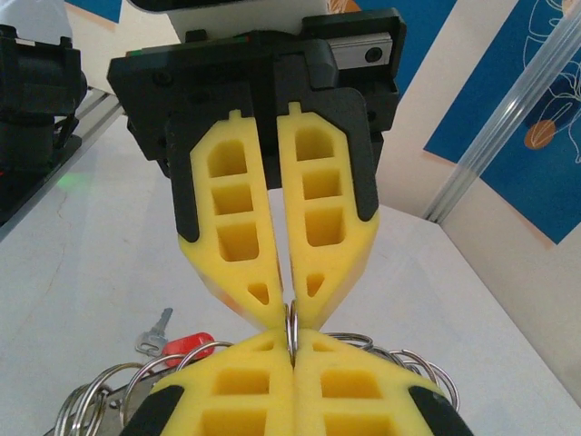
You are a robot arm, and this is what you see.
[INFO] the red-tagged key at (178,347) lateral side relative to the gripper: left
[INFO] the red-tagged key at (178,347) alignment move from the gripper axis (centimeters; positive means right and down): [-9.5, 15.8]
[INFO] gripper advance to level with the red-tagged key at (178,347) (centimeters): 14.7
